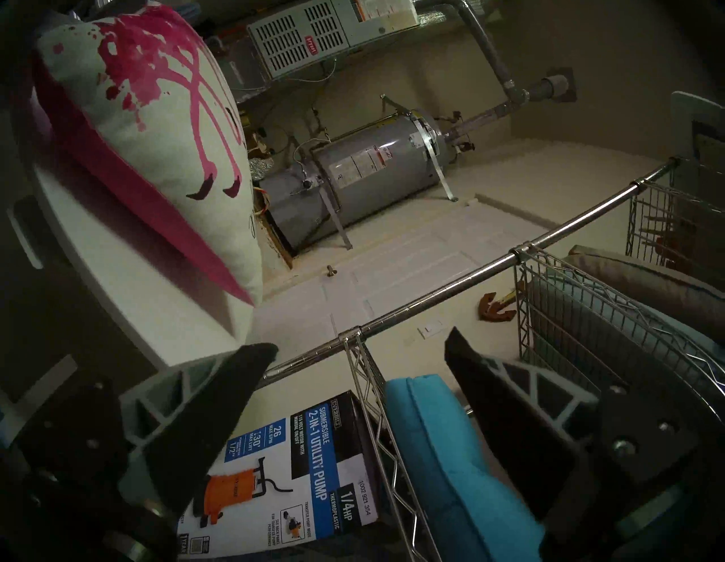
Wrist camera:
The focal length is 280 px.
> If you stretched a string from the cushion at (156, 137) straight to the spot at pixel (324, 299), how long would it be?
~142.3 centimeters
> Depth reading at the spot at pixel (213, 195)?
~31.9 centimeters
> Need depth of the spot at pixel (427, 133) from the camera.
~200.1 centimeters
